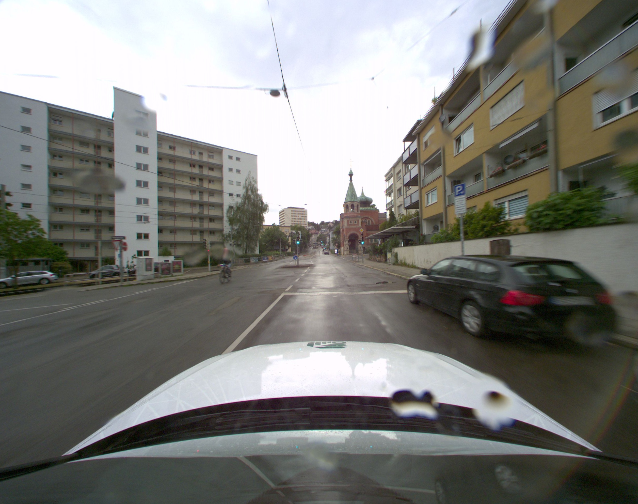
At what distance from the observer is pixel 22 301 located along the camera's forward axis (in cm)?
1057

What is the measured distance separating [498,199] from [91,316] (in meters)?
18.7

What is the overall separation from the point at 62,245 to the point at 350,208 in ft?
194

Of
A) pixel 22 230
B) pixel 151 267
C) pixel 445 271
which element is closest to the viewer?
pixel 445 271

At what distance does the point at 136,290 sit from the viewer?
1119 centimetres

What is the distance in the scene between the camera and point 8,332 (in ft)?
15.8

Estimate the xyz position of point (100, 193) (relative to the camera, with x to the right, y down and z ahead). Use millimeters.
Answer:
(-37716, -9469, 40386)

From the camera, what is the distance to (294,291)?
29.3ft

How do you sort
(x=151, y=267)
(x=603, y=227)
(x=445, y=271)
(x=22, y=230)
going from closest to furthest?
1. (x=445, y=271)
2. (x=603, y=227)
3. (x=151, y=267)
4. (x=22, y=230)

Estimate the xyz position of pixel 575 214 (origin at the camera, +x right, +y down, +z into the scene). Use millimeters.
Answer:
(7351, -1048, 6954)

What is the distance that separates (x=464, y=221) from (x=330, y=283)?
830cm

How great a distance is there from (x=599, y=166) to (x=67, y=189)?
5892cm

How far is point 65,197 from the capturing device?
38.1 m

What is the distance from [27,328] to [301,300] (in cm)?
604

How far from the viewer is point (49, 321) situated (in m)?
5.63

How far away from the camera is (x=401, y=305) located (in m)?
6.46

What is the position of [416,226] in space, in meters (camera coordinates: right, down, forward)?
(9.67, -2.44, 24.84)

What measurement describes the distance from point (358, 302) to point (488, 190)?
1334 centimetres

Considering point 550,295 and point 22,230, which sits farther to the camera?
point 22,230

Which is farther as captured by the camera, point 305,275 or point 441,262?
point 305,275

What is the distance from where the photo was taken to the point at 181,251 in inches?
1874

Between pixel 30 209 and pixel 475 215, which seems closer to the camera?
pixel 475 215

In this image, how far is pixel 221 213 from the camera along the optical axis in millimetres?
51551
